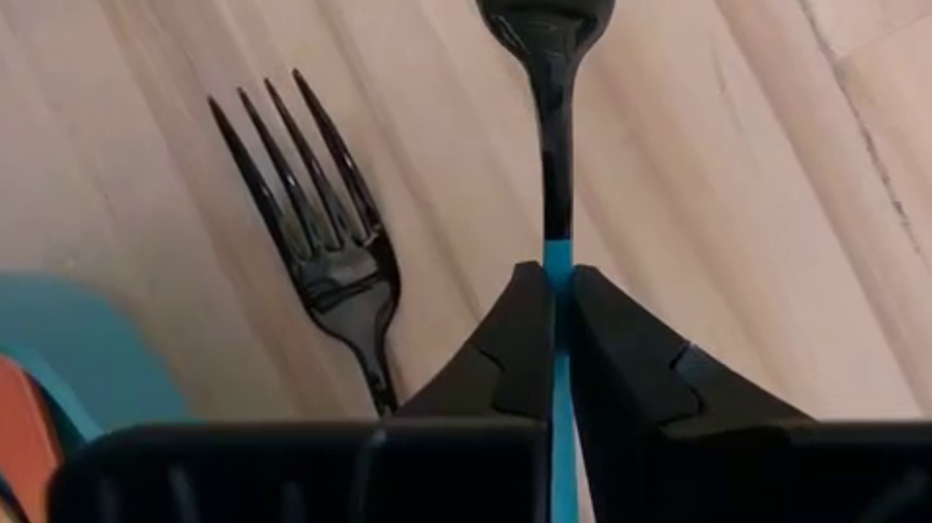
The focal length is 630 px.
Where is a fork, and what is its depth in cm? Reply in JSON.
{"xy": [338, 252], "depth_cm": 15.7}
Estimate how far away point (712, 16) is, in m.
0.166
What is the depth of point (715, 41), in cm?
16.6
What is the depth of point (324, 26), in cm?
15.9
